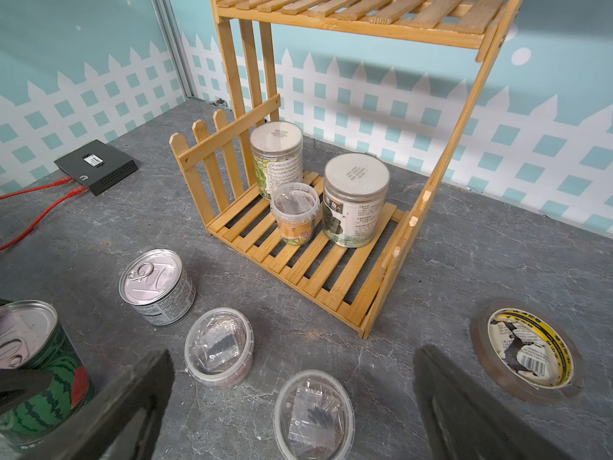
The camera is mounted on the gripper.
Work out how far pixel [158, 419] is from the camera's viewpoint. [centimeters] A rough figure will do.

9 cm.

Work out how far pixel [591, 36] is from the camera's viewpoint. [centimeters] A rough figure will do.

34 cm.

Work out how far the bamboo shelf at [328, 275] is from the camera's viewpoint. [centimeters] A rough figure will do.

36 cm.

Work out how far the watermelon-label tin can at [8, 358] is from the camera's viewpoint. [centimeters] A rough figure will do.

20 cm.

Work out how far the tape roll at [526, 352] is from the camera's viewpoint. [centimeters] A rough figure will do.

31 cm.

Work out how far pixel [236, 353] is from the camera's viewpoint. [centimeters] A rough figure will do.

26 cm.

